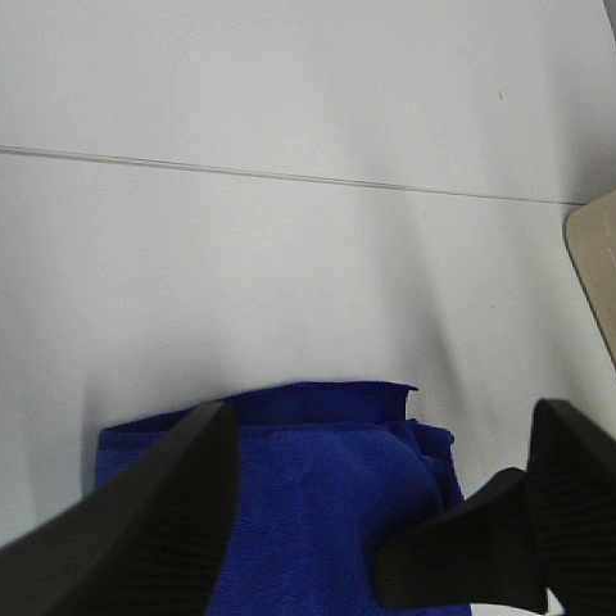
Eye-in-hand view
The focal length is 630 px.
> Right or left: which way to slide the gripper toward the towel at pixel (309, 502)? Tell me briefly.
The towel at pixel (309, 502)? left.
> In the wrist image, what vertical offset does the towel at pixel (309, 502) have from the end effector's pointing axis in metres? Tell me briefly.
A correction of 0.101 m down.
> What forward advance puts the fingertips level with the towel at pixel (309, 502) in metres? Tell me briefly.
Still 0.106 m.
